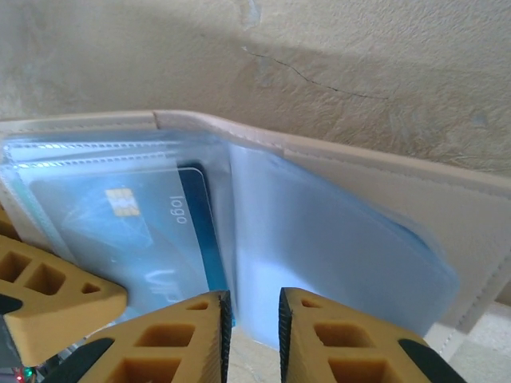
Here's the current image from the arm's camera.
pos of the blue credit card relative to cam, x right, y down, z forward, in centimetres (-4.0, 1.4, 10.8)
